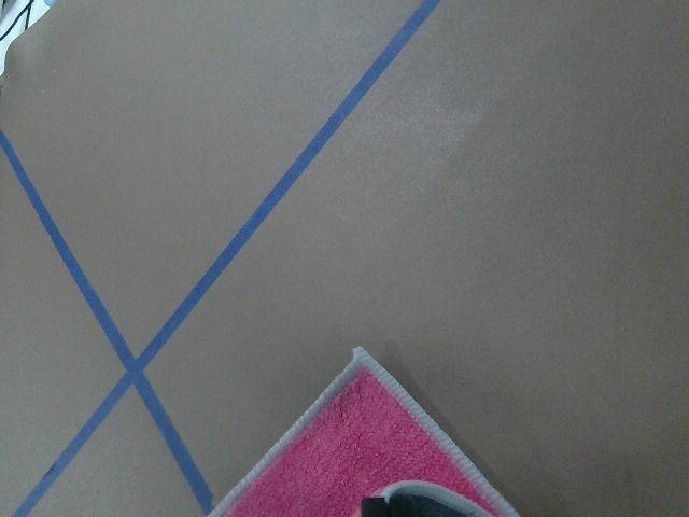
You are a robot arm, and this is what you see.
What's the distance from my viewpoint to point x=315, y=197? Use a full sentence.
From the viewpoint of this photo, point x=315, y=197 is 29.5 cm away.
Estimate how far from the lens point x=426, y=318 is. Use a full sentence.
The scene depth at point x=426, y=318 is 24.5 cm.
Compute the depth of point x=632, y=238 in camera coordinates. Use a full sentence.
Point x=632, y=238 is at a depth of 21.2 cm.
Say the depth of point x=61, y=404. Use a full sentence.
Point x=61, y=404 lies at roughly 34.8 cm from the camera.
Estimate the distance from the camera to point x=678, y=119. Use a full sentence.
From where the picture was taken, point x=678, y=119 is about 21.6 cm away.
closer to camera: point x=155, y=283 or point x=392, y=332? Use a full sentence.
Between point x=155, y=283 and point x=392, y=332, the one that comes first in depth is point x=392, y=332.
